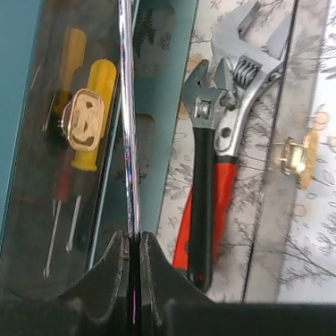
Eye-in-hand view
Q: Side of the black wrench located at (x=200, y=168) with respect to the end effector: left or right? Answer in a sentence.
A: To center on the black wrench located at (x=200, y=168), the arm must translate right.
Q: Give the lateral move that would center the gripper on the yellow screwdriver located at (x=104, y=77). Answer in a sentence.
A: The sideways correction needed to align the end effector with the yellow screwdriver located at (x=104, y=77) is 2.6 centimetres to the left.
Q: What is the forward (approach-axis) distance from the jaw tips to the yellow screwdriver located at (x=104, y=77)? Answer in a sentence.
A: Along the tool axis, the yellow screwdriver located at (x=104, y=77) sits beyond the tool tip by 14.5 centimetres.
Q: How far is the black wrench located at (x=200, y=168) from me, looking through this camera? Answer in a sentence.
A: Relative to the camera, the black wrench located at (x=200, y=168) sits at a depth of 27.9 centimetres.
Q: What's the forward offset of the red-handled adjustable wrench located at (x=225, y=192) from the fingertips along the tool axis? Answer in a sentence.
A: Counting only the direction the gripper points, the red-handled adjustable wrench located at (x=225, y=192) is ahead of the jaw tips by 9.9 centimetres.
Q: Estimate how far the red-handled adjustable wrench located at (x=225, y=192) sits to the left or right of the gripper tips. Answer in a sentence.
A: Relative to the jaws, the side-to-side position of the red-handled adjustable wrench located at (x=225, y=192) is 6.8 centimetres to the right.
